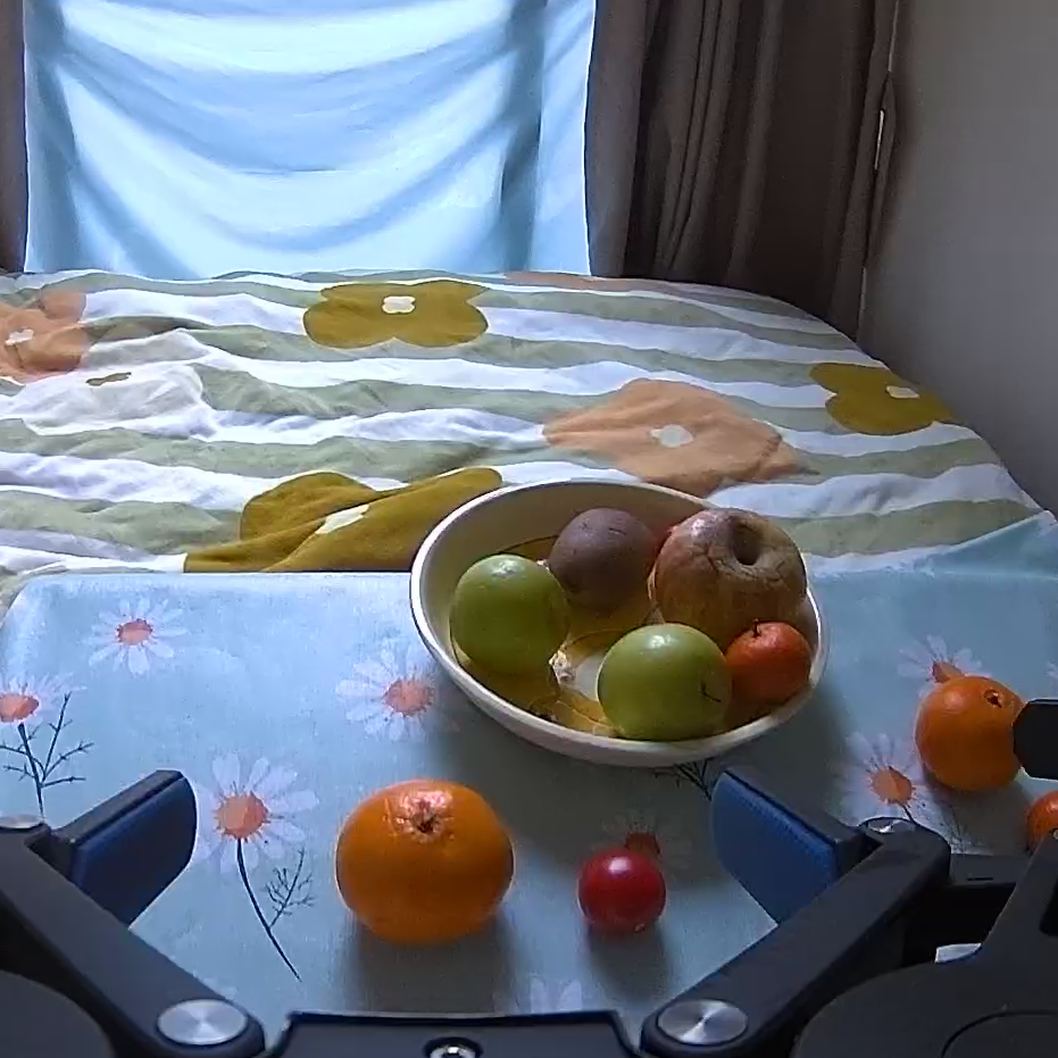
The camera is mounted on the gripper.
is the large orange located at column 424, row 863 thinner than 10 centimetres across yes
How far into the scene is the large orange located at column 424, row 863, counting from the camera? I'd estimate 26.9 centimetres.
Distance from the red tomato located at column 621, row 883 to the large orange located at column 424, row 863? 7.3 centimetres
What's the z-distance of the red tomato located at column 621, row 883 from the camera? About 28.6 centimetres.
